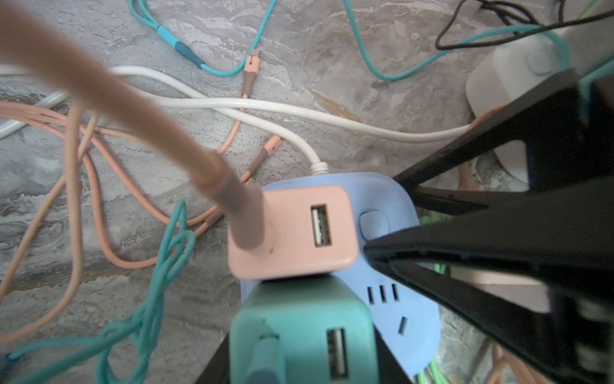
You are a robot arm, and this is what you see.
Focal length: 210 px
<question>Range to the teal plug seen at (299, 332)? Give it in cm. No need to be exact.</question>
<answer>6 cm</answer>
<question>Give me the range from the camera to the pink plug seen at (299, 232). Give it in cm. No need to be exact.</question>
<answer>7 cm</answer>
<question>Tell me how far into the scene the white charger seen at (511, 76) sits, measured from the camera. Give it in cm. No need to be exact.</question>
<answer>14 cm</answer>
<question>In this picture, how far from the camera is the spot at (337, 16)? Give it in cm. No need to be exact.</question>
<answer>19 cm</answer>
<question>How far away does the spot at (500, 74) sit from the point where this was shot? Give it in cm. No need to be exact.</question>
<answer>14 cm</answer>
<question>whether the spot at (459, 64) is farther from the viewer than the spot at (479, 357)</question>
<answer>yes</answer>
